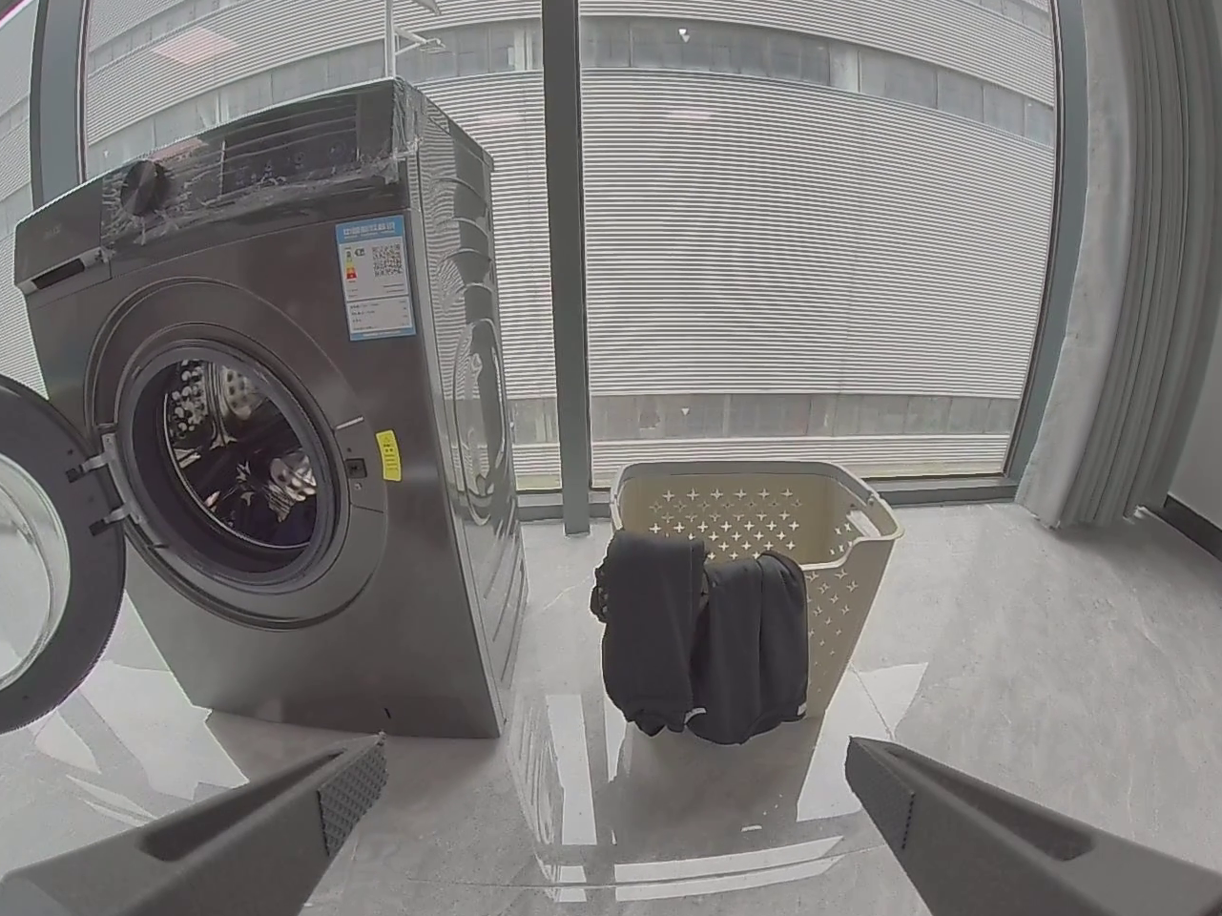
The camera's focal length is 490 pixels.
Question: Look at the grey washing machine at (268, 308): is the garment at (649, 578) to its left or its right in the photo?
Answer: right

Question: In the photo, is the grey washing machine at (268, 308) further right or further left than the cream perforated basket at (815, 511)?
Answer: left

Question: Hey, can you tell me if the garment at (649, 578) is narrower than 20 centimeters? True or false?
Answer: true

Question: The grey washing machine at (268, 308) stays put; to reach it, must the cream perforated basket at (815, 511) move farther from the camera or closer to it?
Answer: closer

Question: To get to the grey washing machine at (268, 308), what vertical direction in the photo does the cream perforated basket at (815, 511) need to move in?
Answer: up

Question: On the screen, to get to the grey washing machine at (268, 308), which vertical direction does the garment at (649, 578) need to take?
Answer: up

